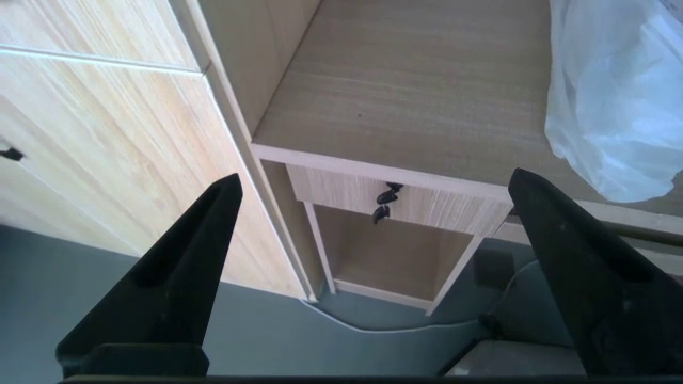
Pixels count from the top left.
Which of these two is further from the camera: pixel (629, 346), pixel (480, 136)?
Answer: pixel (480, 136)
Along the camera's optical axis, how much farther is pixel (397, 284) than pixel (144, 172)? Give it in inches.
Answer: 16.3
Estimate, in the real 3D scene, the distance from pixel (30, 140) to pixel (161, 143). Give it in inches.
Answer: 9.8
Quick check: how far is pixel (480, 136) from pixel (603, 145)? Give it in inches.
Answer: 5.0
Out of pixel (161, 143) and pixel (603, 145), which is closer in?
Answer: pixel (603, 145)
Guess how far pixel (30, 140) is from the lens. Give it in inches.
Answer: 20.6
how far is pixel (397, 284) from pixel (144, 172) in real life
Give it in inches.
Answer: 26.5
